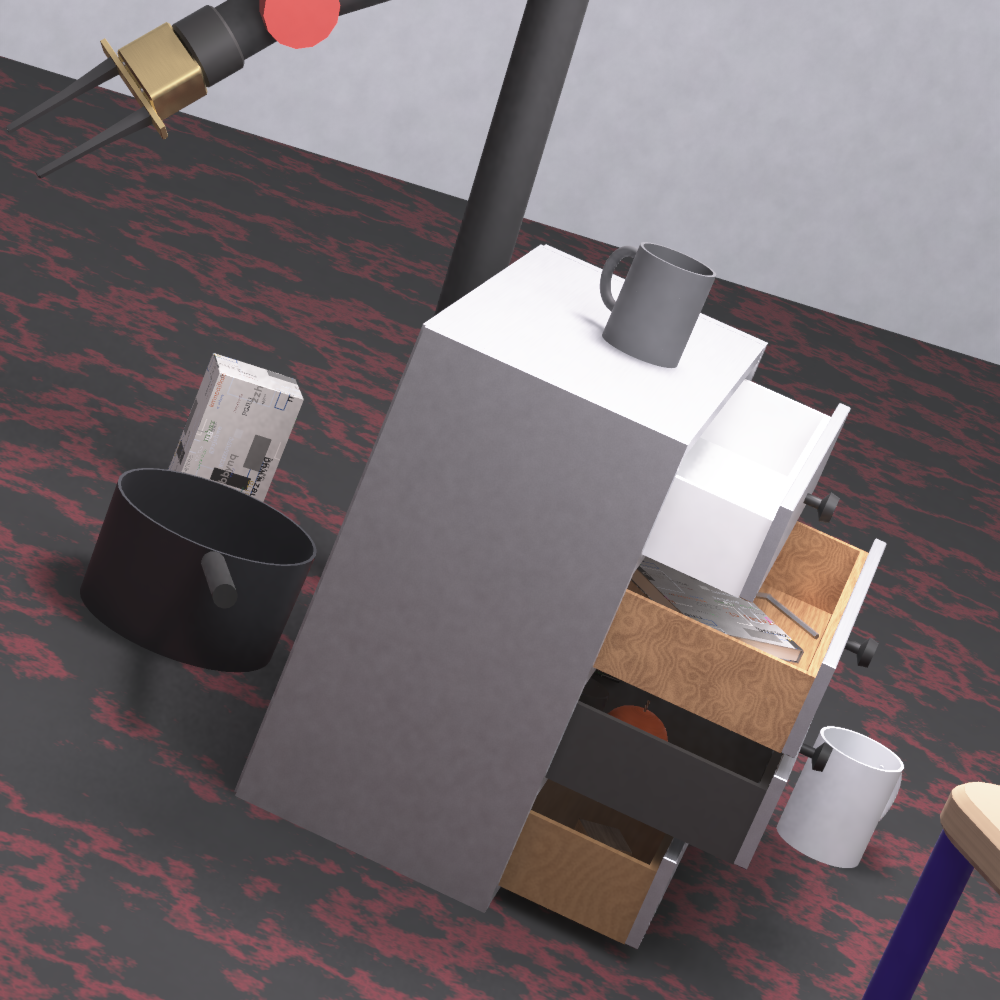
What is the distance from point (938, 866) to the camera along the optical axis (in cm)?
198.7

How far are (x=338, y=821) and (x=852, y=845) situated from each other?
64.3 centimetres

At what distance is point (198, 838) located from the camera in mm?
2606

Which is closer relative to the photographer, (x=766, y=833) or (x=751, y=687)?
(x=751, y=687)

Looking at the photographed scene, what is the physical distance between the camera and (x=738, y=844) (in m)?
2.659

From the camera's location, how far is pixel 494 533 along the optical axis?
8.589ft

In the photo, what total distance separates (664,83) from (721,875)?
2705 millimetres

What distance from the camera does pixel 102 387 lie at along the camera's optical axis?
3.643m

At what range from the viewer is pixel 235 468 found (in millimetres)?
3334

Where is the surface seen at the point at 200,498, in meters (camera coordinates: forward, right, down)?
(3.103, -0.292, -0.001)

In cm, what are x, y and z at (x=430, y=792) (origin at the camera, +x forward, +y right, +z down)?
(267.7, -5.9, 24.6)

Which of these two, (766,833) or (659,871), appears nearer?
(659,871)

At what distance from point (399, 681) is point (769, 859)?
56.8 cm

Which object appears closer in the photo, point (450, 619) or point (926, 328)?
point (450, 619)

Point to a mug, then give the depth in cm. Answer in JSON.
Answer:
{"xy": [841, 799], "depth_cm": 309.9}

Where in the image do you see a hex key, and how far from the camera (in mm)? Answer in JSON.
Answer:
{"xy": [788, 613], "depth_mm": 2997}

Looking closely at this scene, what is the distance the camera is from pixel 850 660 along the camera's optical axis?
3.790 meters

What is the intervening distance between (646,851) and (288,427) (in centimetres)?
68.0

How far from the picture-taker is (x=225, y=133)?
5175 mm
